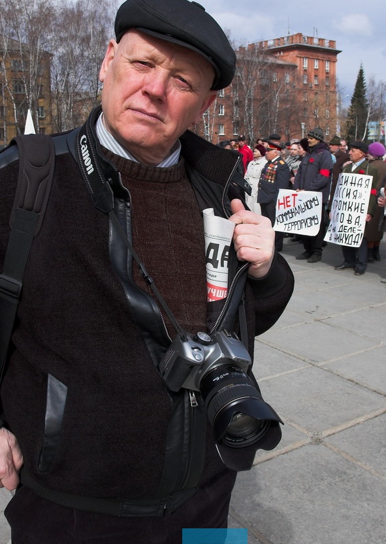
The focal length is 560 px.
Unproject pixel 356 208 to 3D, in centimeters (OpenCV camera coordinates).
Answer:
(243, -95, 841)

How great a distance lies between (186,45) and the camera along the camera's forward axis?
50.7 inches

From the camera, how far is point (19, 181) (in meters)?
1.24

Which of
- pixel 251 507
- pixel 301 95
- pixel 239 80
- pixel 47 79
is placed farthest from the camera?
pixel 301 95

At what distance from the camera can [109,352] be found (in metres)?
1.24

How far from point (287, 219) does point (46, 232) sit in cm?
834

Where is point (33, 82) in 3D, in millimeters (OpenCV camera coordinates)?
(-10375, -12354, 36162)

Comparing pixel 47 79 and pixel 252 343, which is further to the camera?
pixel 47 79

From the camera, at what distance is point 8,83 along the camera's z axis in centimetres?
3959

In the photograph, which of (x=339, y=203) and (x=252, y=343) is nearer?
(x=252, y=343)

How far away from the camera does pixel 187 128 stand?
1.48 meters

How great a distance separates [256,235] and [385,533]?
1805 mm

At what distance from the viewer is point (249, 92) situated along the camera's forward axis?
48161 mm

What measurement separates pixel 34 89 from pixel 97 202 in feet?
128

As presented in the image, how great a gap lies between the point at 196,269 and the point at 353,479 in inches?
81.3

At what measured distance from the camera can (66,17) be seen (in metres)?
35.5

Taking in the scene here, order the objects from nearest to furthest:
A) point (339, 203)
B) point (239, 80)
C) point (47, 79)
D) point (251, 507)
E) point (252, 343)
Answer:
1. point (252, 343)
2. point (251, 507)
3. point (339, 203)
4. point (47, 79)
5. point (239, 80)

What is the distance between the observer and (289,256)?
966 cm

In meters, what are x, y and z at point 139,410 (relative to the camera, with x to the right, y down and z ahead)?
(-0.12, 0.31, 1.26)

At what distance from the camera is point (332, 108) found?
72.7m

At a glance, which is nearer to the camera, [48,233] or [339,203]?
[48,233]

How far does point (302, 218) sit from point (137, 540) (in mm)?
8083

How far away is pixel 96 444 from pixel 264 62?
53076mm
